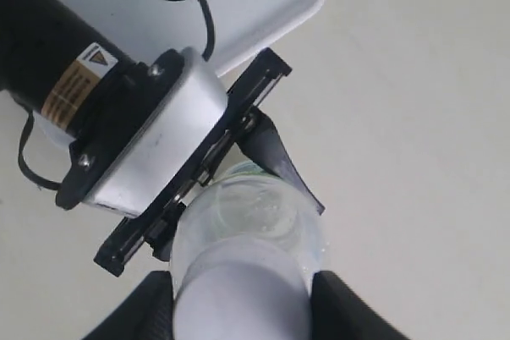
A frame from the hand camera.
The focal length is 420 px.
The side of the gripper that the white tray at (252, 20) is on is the right.
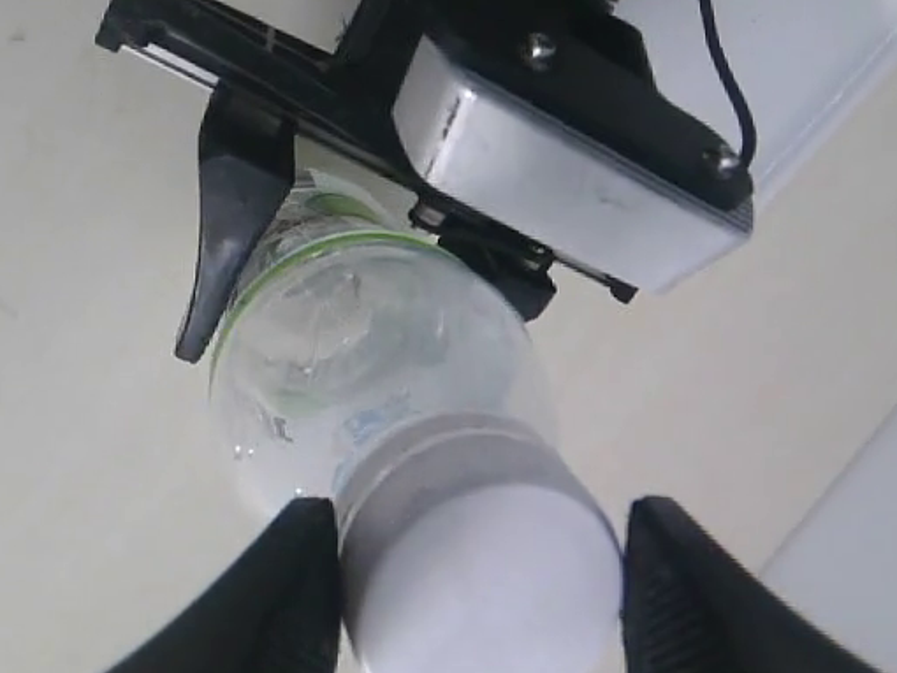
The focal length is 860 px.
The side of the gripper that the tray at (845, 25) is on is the right.
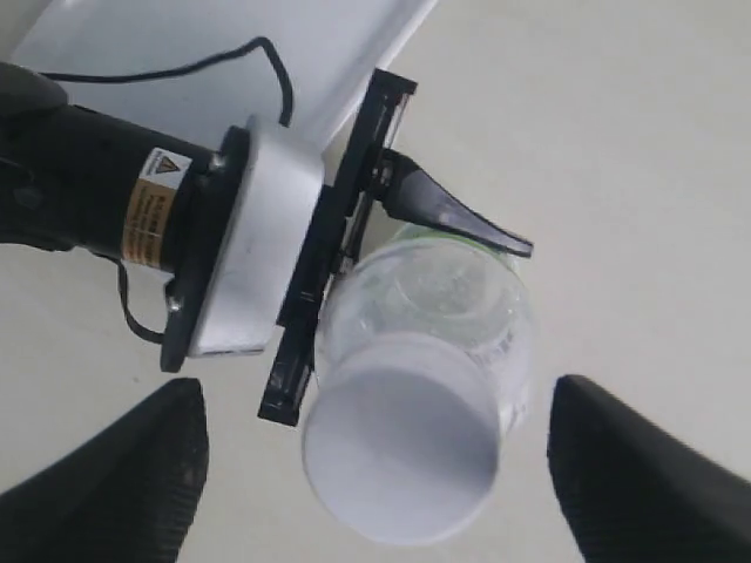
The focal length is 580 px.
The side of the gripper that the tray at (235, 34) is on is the left.
